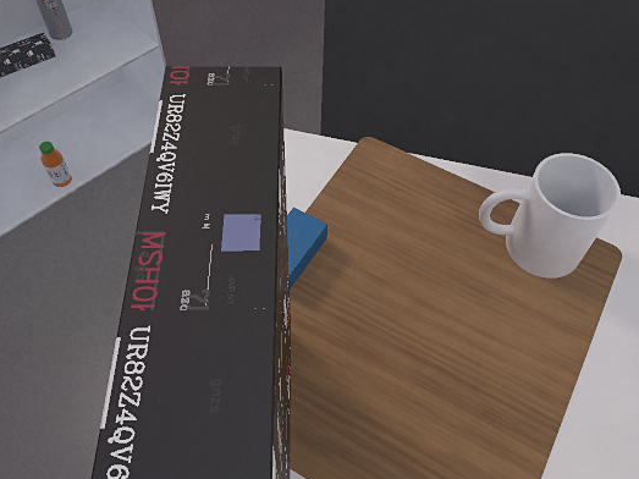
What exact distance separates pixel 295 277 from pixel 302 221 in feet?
0.18

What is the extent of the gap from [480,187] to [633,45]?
349 millimetres

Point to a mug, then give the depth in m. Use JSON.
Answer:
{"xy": [552, 230], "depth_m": 0.541}

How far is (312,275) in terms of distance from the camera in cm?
59.3

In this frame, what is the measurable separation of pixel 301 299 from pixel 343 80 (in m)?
0.51

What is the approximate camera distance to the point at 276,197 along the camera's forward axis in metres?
0.27

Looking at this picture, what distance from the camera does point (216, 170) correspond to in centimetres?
27.3

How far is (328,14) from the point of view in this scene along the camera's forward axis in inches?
34.87

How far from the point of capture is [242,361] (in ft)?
0.74

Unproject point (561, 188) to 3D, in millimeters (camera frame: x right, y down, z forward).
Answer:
(227, -48, 594)

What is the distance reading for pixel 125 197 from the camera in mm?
1578

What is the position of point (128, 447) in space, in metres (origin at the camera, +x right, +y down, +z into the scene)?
(-0.062, 0.067, 0.209)

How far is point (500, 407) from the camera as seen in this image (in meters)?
0.53

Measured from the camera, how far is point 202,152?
27.9cm

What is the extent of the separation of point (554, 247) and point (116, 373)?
1.429 feet
